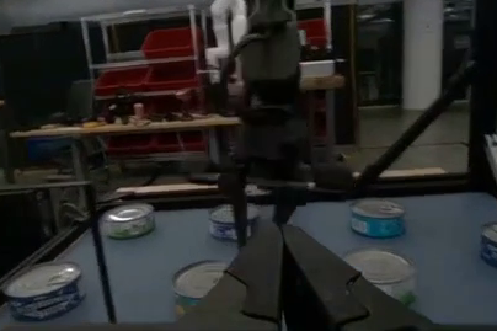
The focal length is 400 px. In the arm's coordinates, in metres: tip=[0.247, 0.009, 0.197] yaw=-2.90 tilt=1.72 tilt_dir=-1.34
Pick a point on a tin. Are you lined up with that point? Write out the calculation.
Tin: pixel (43, 293)
Going straight down, the gripper lands: below the picture
Error right in the picture ≈ -0.256 m
Error up in the picture ≈ 0.304 m
Picture right, in the arm's axes = (cos(yaw), sin(yaw)) = (cos(-2.90), sin(-2.90)) = (-0.971, -0.239)
Picture up, in the arm's axes = (-sin(yaw), cos(yaw)) = (0.239, -0.971)
Move = error right × picture right + error up × picture up = -0.256 × (-0.971, -0.239) + 0.304 × (0.239, -0.971) = (0.321, -0.234) m
Goal = tip + move = (0.247, 0.009) + (0.321, -0.234) = (0.568, -0.225) m
Distance to move = √(0.321² + (-0.234)²) = 0.397 m
Lined up (within 0.02 m)? 0.397 ≥ 0.02, so no
